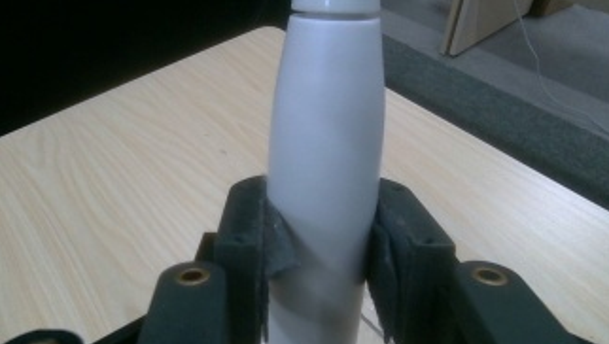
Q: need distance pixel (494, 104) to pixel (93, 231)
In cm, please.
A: 134.4 cm
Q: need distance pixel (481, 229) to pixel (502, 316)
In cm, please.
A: 30.9 cm
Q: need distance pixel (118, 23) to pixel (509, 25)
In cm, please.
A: 149.6 cm
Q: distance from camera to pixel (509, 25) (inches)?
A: 65.5 in
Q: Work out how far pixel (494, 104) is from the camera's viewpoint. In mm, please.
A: 1388 mm
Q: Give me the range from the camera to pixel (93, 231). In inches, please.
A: 13.4 in
